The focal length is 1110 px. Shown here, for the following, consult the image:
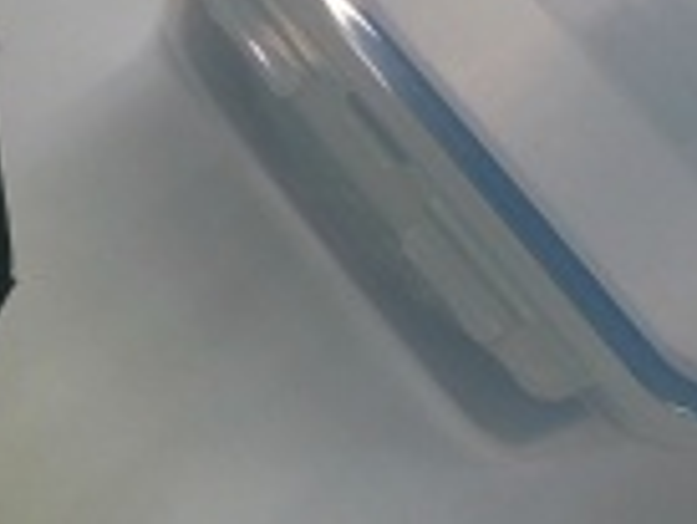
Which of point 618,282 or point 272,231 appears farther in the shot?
point 272,231

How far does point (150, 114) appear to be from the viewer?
205mm

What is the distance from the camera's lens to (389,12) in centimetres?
14.4

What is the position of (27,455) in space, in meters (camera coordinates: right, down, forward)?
(-0.052, 0.031, 0.181)

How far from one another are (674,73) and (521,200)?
31mm

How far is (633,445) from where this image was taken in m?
0.208

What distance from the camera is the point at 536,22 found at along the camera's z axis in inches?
5.84

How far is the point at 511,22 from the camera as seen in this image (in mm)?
148

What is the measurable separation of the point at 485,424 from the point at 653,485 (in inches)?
1.30

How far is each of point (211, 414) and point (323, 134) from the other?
60mm

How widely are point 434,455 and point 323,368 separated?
0.97 inches

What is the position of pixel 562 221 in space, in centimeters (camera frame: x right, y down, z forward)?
(2.7, -0.5, 14.2)

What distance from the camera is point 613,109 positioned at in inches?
5.80

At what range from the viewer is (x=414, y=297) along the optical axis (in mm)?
207

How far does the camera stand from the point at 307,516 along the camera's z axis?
19.0 centimetres

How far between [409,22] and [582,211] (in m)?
0.033

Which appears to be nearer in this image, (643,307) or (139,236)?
(643,307)

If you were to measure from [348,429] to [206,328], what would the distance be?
0.030 metres

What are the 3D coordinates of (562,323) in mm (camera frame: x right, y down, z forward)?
(27, 7, 141)

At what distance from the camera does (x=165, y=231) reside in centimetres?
19.9
